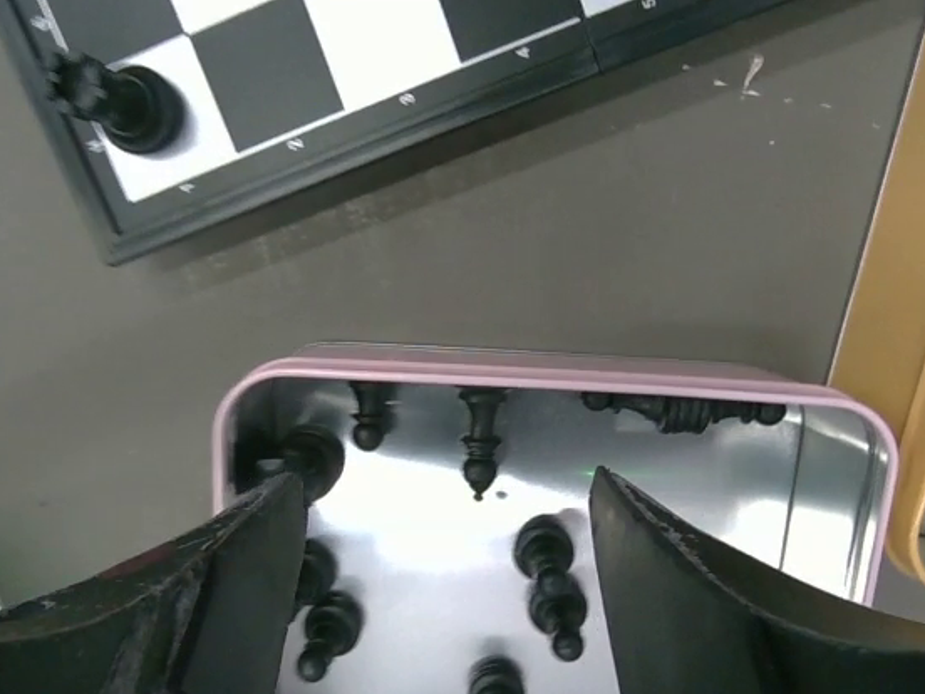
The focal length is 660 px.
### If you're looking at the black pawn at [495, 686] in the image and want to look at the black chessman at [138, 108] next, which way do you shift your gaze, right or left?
left

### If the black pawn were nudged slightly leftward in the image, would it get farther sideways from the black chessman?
no

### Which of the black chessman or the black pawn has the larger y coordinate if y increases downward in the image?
the black pawn

